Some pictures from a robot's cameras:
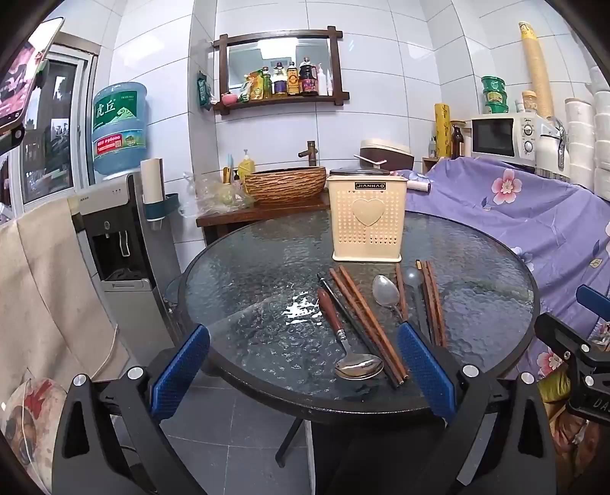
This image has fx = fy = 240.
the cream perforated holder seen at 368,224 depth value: 40cm.
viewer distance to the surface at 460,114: 100cm.
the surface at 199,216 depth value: 93cm.
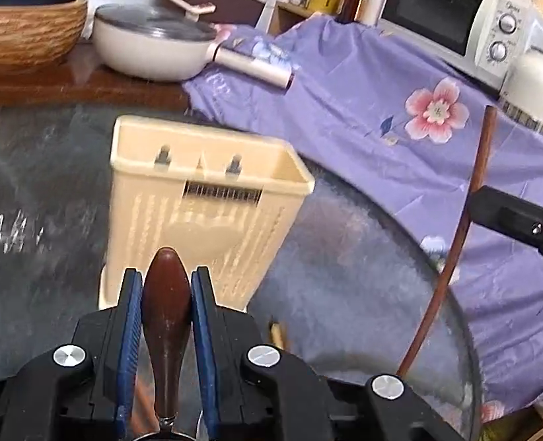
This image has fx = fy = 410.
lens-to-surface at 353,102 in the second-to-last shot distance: 115cm.
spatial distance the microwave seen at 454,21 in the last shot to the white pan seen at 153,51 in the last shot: 77cm.
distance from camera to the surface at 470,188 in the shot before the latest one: 85cm.
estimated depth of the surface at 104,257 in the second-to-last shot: 72cm.
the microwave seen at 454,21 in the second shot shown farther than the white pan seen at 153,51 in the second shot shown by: 16cm.
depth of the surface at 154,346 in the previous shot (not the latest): 89cm.
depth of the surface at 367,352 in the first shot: 23cm.
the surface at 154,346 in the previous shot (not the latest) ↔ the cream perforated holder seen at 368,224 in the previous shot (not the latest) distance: 108cm.
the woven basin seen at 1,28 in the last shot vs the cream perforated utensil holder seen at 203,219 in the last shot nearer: The cream perforated utensil holder.
